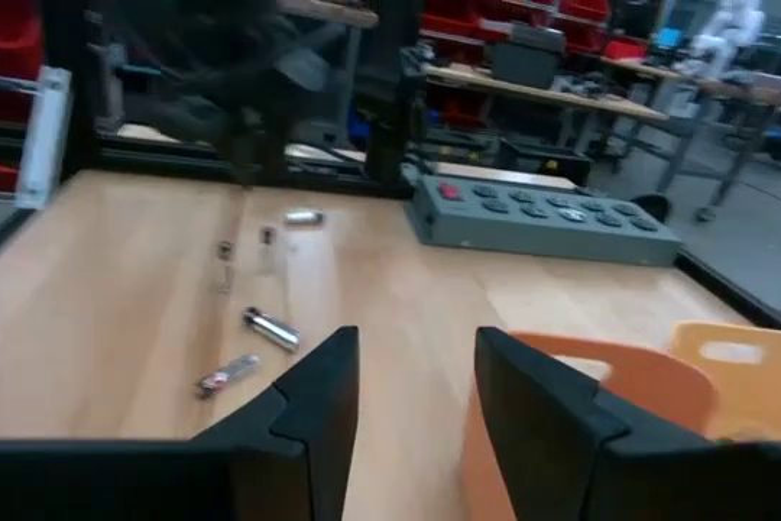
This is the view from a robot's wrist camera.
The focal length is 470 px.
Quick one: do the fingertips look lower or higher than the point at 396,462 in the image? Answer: In the image, the fingertips appear higher than the point at 396,462.
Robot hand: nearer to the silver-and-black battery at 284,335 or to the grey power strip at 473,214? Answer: That would be the silver-and-black battery.
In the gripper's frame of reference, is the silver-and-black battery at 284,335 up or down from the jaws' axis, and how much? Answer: Go 112 mm down.
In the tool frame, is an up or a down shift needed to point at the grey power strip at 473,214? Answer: Go down.
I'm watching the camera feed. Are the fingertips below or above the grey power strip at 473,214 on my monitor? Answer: In the image, the fingertips are below the grey power strip at 473,214.
